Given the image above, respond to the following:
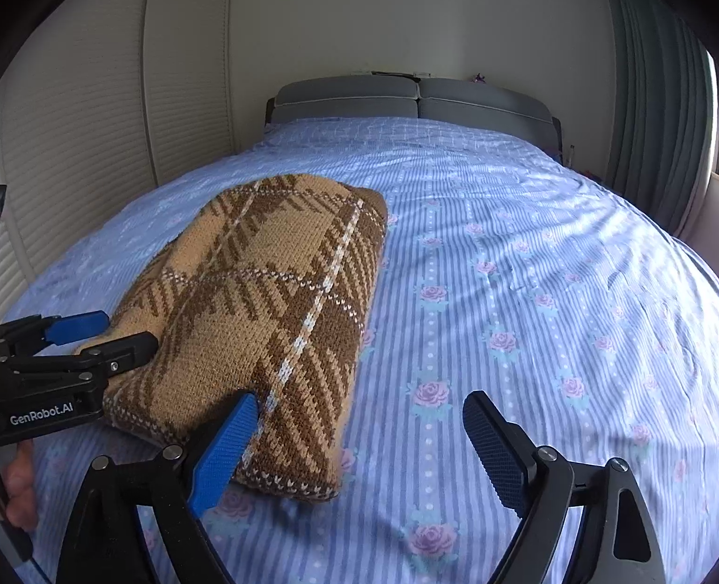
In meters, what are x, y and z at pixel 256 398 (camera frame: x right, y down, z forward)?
(-0.042, 0.043, 0.107)

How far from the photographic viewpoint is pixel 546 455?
59 mm

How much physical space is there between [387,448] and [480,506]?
0.191 ft

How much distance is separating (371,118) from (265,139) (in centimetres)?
55.9

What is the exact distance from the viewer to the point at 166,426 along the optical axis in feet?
0.311

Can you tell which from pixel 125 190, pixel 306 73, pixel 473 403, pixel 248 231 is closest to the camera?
pixel 473 403

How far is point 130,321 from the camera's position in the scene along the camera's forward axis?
0.444 ft

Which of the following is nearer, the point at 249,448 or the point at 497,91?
the point at 249,448

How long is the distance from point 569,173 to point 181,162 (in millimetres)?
2111

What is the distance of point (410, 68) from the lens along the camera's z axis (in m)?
1.502

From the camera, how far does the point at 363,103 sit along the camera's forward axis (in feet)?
4.747

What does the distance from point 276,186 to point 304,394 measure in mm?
172

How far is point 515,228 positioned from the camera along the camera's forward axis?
1.062 feet

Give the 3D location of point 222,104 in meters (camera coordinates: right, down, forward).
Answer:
(-1.029, -1.433, 1.674)

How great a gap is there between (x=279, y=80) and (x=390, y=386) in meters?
2.267

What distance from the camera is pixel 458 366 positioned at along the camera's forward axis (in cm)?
17.1

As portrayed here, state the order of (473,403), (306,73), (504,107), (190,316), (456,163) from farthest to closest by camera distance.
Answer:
(306,73)
(504,107)
(456,163)
(190,316)
(473,403)

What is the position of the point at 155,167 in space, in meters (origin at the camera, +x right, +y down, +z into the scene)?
(-1.137, -0.719, 1.222)

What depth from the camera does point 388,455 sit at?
0.424 ft

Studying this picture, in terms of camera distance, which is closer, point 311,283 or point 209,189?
point 311,283

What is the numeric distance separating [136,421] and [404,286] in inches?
8.24

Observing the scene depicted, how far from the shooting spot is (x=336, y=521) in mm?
102
